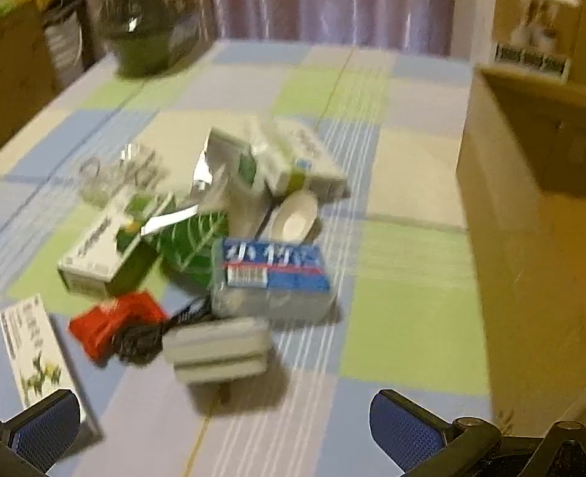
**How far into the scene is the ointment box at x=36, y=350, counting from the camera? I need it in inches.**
10.7 in

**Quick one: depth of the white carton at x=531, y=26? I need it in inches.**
20.4 in

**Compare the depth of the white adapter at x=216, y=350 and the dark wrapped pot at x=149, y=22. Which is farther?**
The dark wrapped pot

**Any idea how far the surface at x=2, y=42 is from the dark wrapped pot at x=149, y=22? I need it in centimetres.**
79.4 cm

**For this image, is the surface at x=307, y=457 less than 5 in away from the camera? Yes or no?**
No

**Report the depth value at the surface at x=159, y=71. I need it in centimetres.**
68.0 cm

